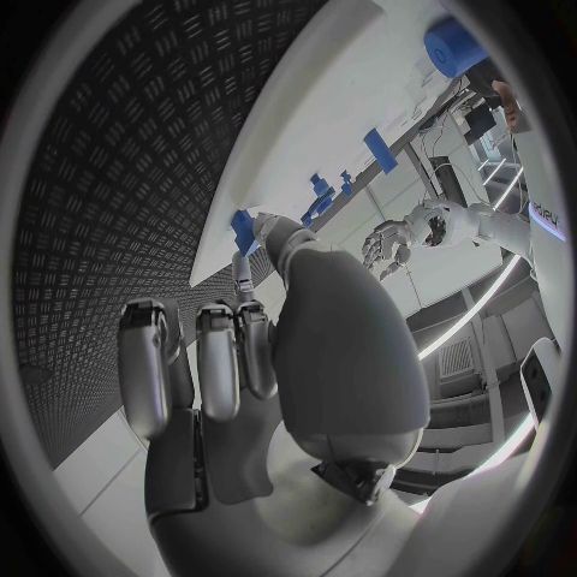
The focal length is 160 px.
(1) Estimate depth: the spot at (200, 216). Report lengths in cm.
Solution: The z-distance from the camera to the spot at (200, 216) is 9.9cm.
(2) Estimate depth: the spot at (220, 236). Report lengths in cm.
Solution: The z-distance from the camera to the spot at (220, 236) is 12.6cm.
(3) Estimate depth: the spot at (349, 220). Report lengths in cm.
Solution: The z-distance from the camera to the spot at (349, 220) is 148.5cm.
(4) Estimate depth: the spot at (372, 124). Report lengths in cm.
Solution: The z-distance from the camera to the spot at (372, 124) is 10.3cm.
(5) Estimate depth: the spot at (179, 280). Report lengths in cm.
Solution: The z-distance from the camera to the spot at (179, 280) is 14.3cm.
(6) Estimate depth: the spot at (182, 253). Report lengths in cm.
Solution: The z-distance from the camera to the spot at (182, 253) is 11.4cm.
